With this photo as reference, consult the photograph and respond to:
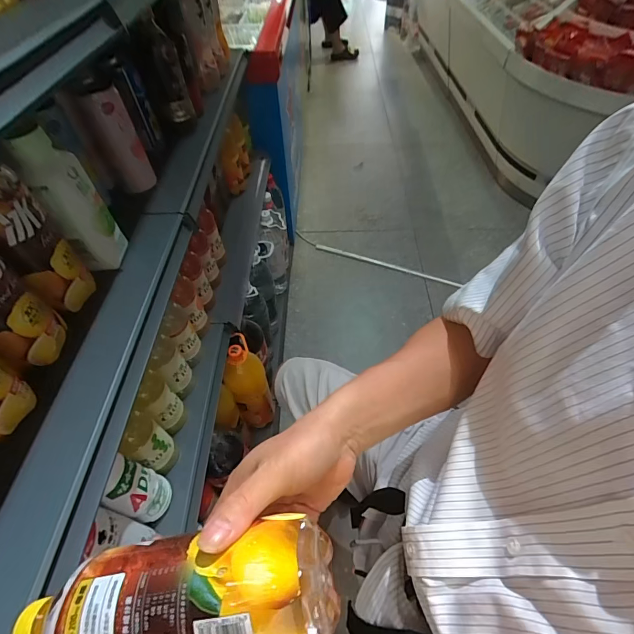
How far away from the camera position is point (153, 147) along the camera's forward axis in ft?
1.986

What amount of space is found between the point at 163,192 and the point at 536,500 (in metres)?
0.625

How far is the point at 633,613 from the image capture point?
0.179 metres

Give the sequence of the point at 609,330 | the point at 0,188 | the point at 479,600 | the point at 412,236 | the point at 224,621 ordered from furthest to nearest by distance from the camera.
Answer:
the point at 412,236 > the point at 0,188 > the point at 479,600 > the point at 609,330 > the point at 224,621

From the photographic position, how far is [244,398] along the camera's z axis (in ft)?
2.765

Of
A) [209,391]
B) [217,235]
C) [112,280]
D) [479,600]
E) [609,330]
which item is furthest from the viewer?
[217,235]

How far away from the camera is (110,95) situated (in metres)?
0.469

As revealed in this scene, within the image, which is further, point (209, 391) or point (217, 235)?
point (217, 235)

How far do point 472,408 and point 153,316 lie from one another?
0.450m

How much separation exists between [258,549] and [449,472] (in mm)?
189

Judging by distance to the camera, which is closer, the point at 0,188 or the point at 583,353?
the point at 583,353

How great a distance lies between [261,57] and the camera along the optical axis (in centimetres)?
84.6

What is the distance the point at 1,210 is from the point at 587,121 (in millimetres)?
1619

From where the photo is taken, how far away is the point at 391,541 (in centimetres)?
45.6

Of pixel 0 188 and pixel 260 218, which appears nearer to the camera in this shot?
pixel 0 188

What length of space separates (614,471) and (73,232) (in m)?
0.512

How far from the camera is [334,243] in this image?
1.511 m

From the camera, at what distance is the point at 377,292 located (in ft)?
4.667

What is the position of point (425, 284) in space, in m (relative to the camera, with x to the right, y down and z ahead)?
(0.417, -0.126, 1.415)

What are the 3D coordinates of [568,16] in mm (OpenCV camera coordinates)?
(769, -918, 1124)

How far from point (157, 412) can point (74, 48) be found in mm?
461

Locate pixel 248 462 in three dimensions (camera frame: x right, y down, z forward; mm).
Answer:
(-50, 106, 266)

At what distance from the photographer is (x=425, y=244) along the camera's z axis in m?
1.505
